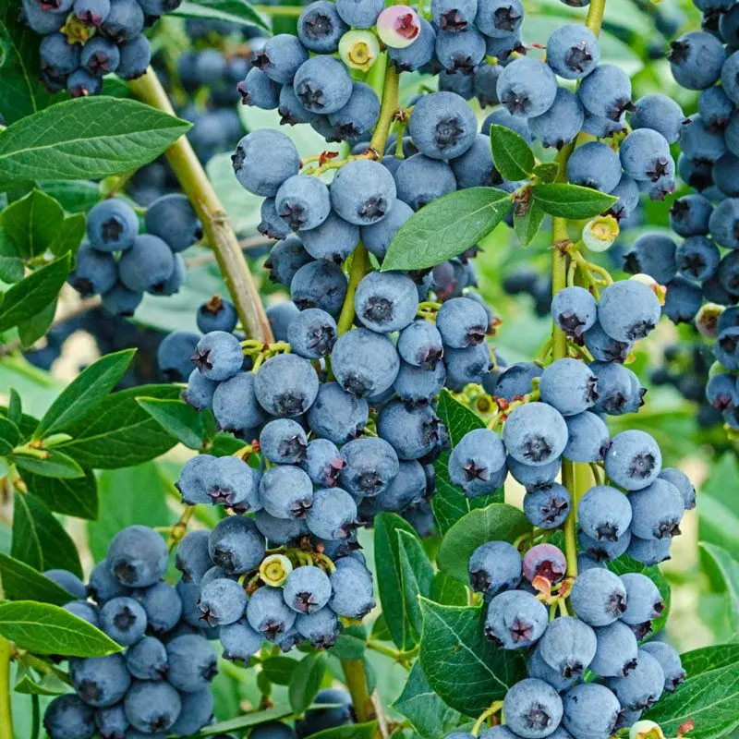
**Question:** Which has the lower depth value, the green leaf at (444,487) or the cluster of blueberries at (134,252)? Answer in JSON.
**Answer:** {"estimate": "green leaf"}

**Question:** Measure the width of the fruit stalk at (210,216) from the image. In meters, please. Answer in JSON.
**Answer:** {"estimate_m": 0.007}

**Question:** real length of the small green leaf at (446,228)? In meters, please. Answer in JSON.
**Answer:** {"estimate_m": 0.033}

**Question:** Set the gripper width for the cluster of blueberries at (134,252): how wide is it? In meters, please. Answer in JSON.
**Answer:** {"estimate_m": 0.044}

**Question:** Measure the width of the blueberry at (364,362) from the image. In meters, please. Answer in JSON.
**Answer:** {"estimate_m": 0.016}

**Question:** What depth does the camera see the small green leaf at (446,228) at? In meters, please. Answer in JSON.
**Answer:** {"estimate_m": 0.413}

